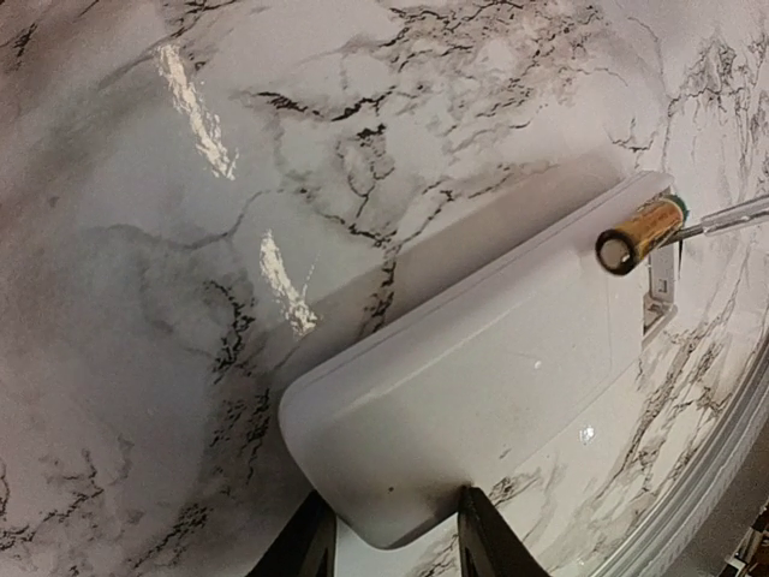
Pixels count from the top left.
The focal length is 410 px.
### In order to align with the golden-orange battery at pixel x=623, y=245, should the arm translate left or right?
right

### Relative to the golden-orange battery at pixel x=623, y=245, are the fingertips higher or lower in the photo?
lower

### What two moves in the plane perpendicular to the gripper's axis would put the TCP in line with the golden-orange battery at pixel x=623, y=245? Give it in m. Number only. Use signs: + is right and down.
(0.053, -0.063)

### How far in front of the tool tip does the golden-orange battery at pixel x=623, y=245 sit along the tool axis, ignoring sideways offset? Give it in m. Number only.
0.019

